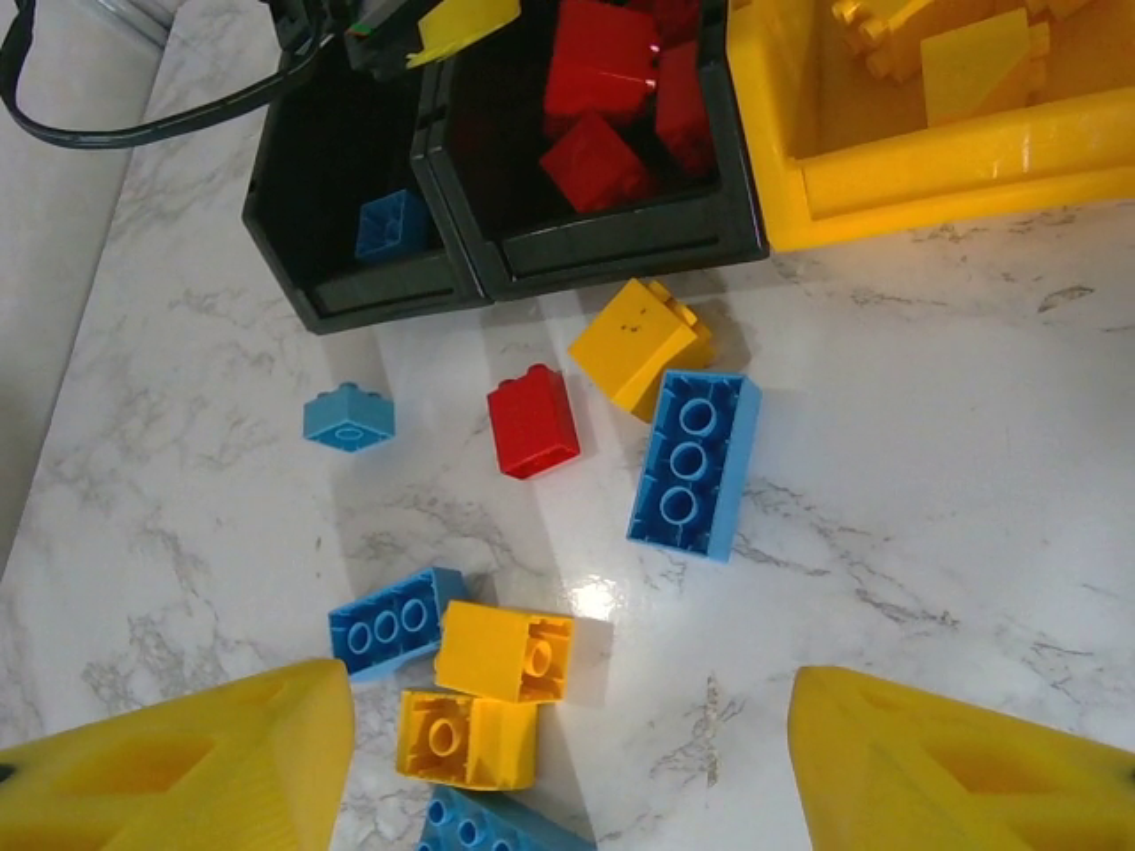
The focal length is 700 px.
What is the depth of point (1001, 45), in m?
0.21
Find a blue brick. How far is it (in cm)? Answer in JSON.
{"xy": [703, 433], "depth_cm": 24.4}
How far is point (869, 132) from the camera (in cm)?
25.6
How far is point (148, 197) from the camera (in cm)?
58.8
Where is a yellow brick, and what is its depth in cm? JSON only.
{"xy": [458, 740], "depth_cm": 26.2}
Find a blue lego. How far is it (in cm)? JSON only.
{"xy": [348, 417], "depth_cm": 32.9}
